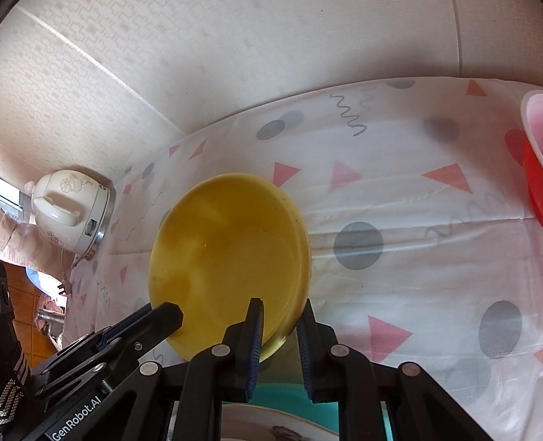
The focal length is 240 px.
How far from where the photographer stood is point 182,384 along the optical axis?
0.195ft

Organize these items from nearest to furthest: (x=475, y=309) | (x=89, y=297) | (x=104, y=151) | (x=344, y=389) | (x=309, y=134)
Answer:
(x=344, y=389) < (x=475, y=309) < (x=309, y=134) < (x=89, y=297) < (x=104, y=151)

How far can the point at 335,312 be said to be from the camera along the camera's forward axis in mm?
125

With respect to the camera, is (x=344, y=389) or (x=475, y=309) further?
(x=475, y=309)

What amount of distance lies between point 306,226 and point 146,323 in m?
0.120

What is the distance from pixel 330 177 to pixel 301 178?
0.90 inches

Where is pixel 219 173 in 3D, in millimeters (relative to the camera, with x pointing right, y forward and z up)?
(-52, 232, 48)

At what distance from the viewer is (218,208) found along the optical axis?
16.2cm

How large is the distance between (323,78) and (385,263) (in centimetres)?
22.0

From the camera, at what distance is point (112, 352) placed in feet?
0.275

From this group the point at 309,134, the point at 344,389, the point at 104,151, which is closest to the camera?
the point at 344,389

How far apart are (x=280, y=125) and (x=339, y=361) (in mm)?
209

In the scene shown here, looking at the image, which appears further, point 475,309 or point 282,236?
point 282,236

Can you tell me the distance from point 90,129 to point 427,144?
1.502ft

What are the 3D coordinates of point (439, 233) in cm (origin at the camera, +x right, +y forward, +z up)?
(9.7, 11.2, -0.5)

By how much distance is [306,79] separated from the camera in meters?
0.236

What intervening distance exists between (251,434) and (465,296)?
13.6 cm

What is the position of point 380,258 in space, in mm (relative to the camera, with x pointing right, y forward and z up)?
(63, 125, -21)

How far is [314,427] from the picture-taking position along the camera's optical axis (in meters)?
0.071

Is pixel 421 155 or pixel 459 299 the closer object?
pixel 459 299

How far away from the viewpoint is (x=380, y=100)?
175mm

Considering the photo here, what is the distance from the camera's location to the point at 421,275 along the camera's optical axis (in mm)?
109

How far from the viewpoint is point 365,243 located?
133 mm
